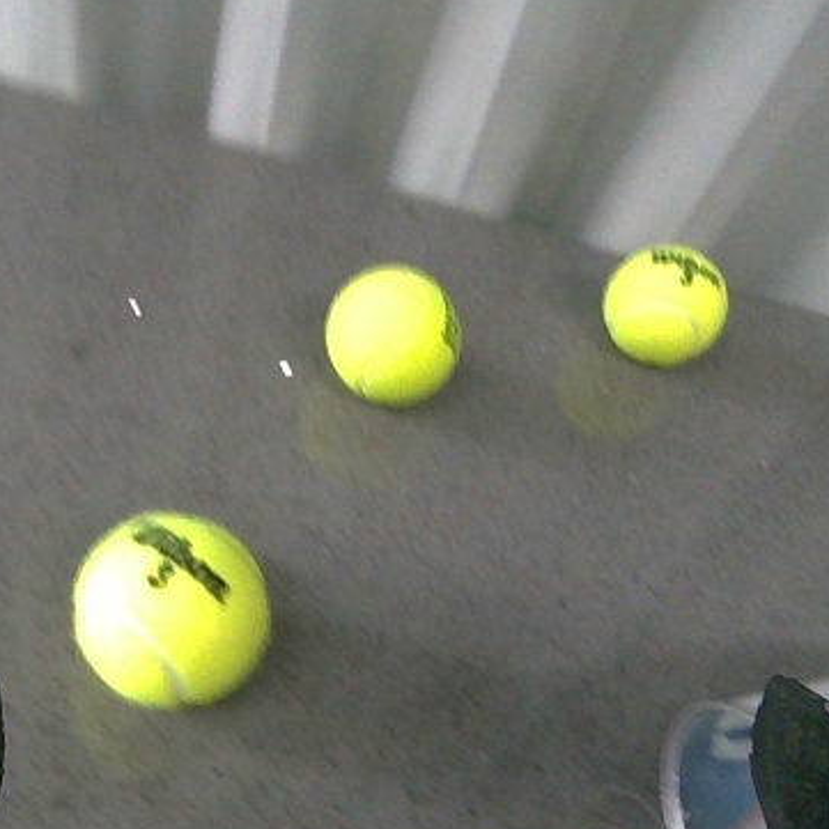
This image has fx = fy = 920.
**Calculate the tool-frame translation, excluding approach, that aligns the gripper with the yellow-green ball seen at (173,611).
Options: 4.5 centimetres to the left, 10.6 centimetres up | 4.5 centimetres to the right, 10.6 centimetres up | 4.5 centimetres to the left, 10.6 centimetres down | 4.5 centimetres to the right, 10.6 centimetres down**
4.5 centimetres to the left, 10.6 centimetres down

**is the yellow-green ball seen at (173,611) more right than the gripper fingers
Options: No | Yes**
No

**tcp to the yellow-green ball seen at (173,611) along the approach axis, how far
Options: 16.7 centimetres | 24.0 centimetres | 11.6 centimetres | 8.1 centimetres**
16.7 centimetres

